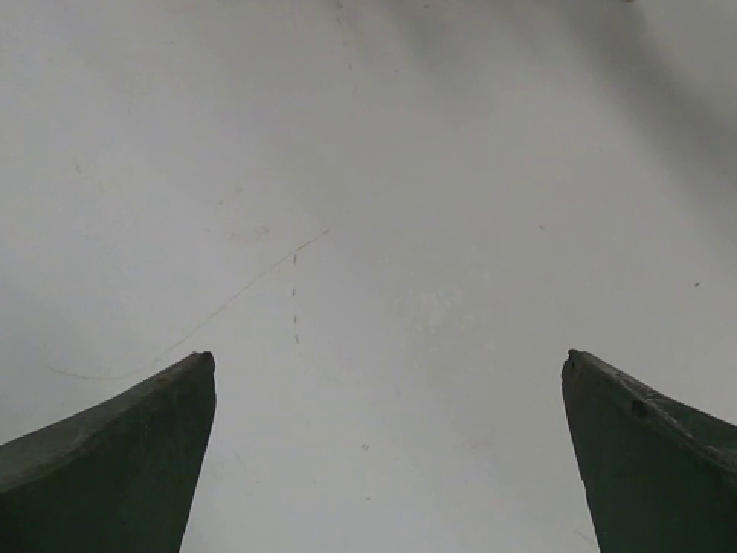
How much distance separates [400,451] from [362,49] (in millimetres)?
250

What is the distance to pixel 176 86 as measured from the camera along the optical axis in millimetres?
352

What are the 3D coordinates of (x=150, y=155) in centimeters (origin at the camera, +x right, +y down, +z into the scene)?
(-12.2, -6.8, 34.2)

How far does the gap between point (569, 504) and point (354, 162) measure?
0.821 ft

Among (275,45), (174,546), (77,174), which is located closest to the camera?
(174,546)

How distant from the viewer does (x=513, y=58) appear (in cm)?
40.8

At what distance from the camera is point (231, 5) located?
1.209ft

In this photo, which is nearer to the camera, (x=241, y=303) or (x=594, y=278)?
(x=241, y=303)

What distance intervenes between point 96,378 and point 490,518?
0.23 m

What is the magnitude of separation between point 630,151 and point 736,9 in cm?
17.0

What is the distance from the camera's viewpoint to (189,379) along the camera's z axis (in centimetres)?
13.2

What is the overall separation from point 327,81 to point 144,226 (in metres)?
0.14

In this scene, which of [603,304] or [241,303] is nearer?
[241,303]

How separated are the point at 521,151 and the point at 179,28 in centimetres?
22.5

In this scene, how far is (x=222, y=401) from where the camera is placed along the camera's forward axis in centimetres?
32.7

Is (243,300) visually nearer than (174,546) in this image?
No

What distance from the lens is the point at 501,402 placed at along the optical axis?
0.36m

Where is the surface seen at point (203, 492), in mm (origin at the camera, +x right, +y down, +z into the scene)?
(-87, 115, 316)

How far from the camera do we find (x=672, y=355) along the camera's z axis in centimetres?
39.5

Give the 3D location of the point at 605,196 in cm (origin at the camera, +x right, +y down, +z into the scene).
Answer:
(16.3, -5.5, 40.5)

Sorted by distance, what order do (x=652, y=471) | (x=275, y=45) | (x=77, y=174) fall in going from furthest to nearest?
(x=275, y=45), (x=77, y=174), (x=652, y=471)

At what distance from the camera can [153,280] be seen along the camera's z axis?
0.33 m

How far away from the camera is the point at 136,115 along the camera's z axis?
13.54 inches
